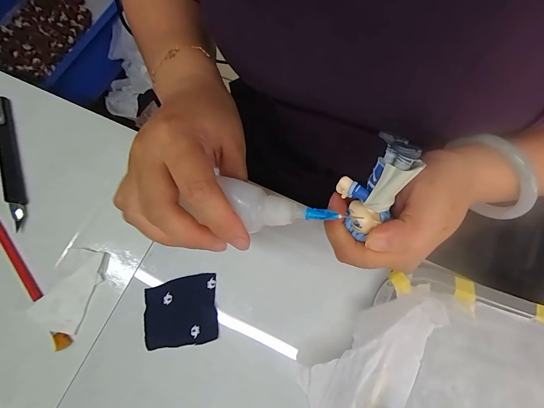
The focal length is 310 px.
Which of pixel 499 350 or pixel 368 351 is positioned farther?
pixel 499 350

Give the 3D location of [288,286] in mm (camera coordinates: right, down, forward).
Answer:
(15, 73, 275)

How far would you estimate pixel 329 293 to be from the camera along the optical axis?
259 millimetres

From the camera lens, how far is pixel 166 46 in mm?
246

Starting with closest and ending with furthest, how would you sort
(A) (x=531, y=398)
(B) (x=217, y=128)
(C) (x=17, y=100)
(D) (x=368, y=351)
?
(B) (x=217, y=128) < (D) (x=368, y=351) < (A) (x=531, y=398) < (C) (x=17, y=100)

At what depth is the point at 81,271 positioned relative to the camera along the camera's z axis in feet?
0.925

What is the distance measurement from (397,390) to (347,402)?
6.7cm

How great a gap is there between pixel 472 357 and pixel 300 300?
147mm

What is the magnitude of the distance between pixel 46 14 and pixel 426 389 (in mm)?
1191

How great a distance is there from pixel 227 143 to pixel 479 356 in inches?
10.20

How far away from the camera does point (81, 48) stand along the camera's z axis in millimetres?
720

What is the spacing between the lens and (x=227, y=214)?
0.162 m

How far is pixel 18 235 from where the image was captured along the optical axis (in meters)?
0.300

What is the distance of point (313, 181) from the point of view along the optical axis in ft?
1.130

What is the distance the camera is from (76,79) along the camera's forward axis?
71.9cm

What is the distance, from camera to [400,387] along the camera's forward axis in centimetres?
24.2

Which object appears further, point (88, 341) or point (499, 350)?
point (88, 341)

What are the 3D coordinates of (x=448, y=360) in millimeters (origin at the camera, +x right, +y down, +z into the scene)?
(144, 128, 247)

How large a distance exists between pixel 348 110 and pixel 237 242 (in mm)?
194

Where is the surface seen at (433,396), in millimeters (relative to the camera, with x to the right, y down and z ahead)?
(129, 153, 242)

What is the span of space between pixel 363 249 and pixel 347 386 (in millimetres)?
101

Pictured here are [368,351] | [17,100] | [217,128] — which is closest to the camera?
[217,128]

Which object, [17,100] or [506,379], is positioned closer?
[506,379]
